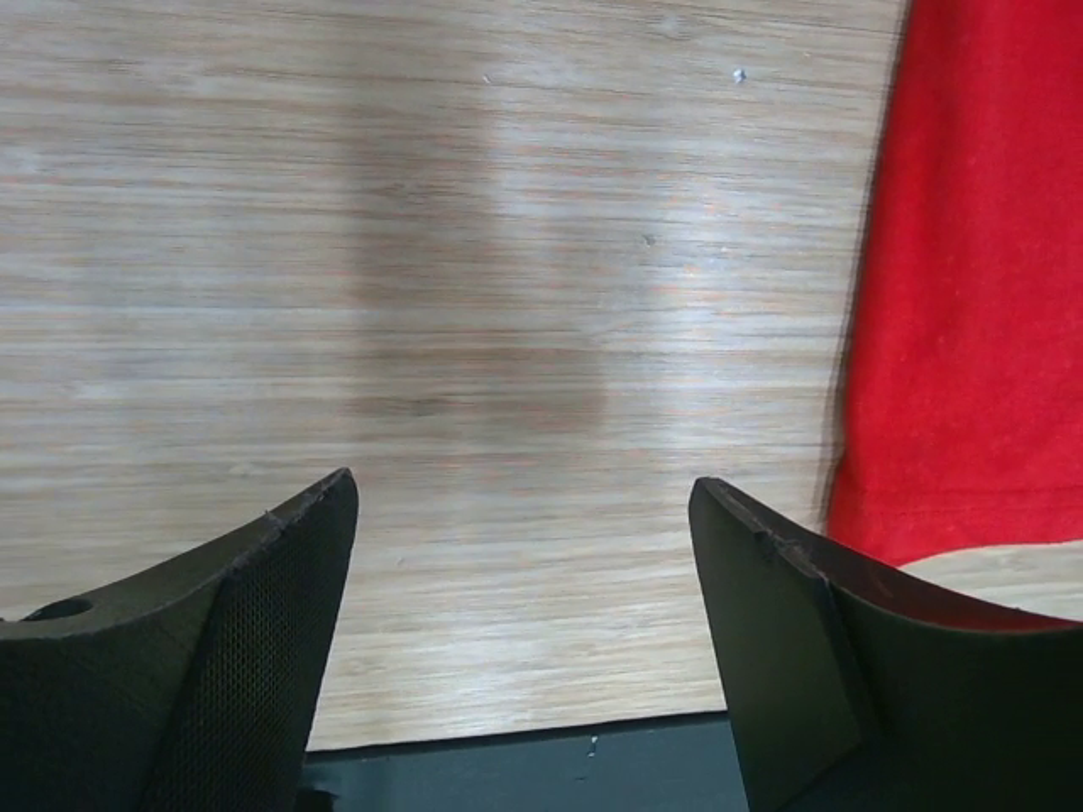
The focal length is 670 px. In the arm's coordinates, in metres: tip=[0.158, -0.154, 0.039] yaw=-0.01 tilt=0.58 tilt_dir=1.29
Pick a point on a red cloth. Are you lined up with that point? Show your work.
Red cloth: at (965, 381)
Going straight down, the gripper lands at: (508, 442)
Gap right in the image ~ 0.134 m
Gap up in the image ~ 0.012 m
Image right, in the arm's axes = (cos(yaw), sin(yaw)) = (cos(-0.01), sin(-0.01)) = (1.000, -0.010)
Image up, in the arm's axes = (-sin(yaw), cos(yaw)) = (0.010, 1.000)
Move = gap right * image right + gap up * image up = 0.134 * (1.000, -0.010) + 0.012 * (0.010, 1.000) = (0.134, 0.011) m
New position = tip + move = (0.158, -0.154) + (0.134, 0.011) = (0.292, -0.143) m
Distance to move = sqrt(0.134**2 + 0.011**2) = 0.134 m
Lined up (within 0.02 m)? 0.134 >= 0.02, so no
